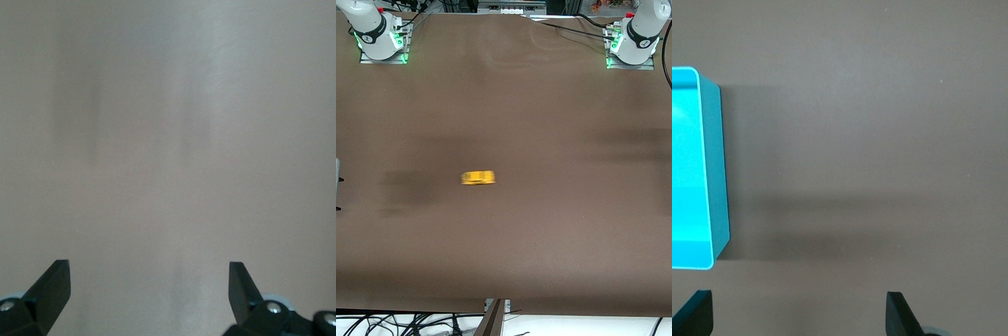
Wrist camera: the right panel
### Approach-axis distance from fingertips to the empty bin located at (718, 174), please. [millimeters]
353 millimeters

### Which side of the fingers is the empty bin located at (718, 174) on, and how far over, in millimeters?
left by 166 millimeters

